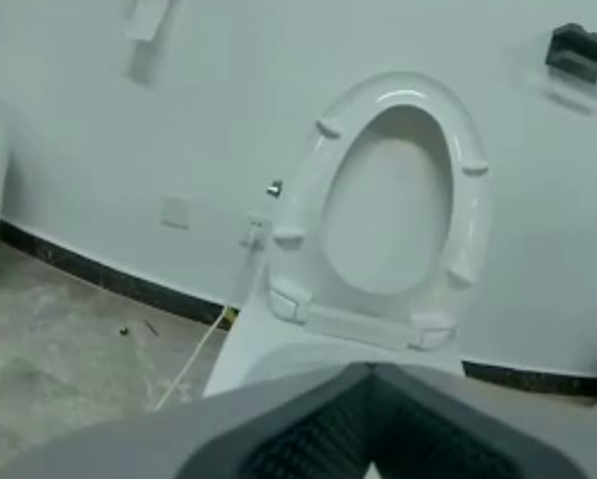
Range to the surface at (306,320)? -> ~576 millimeters
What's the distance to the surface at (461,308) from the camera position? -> ~552 millimeters
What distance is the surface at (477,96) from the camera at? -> ~764 millimeters
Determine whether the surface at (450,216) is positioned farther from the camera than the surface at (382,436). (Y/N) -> Y
